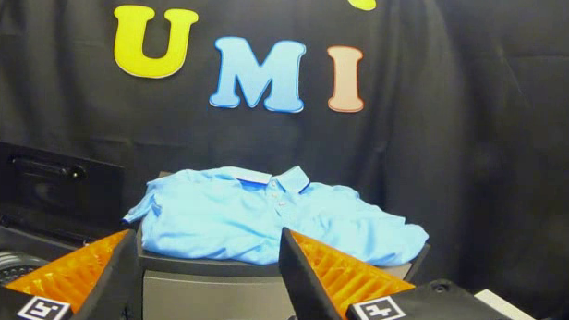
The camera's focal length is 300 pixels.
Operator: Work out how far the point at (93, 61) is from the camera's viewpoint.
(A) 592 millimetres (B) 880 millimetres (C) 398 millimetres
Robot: B
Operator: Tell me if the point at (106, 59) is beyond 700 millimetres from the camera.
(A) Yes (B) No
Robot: A
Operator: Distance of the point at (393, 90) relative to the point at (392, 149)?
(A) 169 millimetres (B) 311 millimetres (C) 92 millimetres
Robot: B
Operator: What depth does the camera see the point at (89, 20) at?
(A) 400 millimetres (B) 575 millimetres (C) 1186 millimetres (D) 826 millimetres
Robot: D
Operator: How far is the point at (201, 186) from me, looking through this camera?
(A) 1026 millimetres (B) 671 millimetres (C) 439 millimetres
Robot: C
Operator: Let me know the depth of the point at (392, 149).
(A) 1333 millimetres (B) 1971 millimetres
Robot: A
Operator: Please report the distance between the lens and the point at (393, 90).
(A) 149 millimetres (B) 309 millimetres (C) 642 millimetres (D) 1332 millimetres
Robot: D
